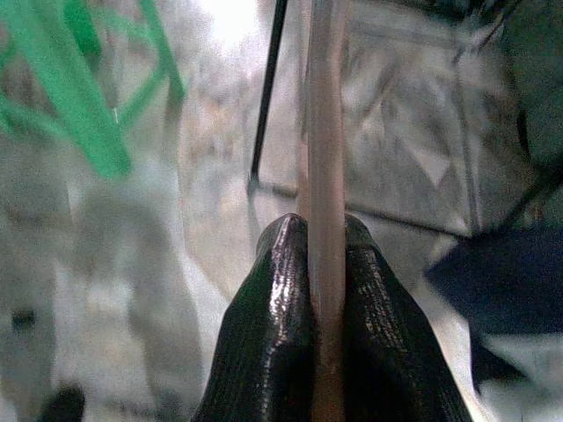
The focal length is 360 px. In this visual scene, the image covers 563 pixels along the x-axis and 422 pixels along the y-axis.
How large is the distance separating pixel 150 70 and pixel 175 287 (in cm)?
54.9

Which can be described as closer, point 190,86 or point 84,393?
point 84,393

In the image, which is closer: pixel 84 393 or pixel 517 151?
pixel 84 393

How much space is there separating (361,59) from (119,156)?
0.688 metres

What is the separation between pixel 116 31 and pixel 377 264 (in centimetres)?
108.3

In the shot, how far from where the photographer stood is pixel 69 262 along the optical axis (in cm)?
70.4

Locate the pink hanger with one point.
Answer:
(322, 133)

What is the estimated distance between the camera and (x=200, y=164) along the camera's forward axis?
807mm

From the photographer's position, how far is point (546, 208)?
2.680 ft

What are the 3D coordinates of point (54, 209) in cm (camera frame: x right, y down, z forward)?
(-48.0, 0.6, 75.5)

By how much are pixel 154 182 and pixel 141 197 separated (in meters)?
0.043

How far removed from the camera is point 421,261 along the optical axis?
771 millimetres

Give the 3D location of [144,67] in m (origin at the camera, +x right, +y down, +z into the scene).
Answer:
(-0.344, -0.351, 0.899)

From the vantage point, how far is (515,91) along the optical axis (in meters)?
1.003

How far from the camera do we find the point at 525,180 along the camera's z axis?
2.892ft

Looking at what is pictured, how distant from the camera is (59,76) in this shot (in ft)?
1.758

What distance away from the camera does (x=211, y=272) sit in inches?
28.12
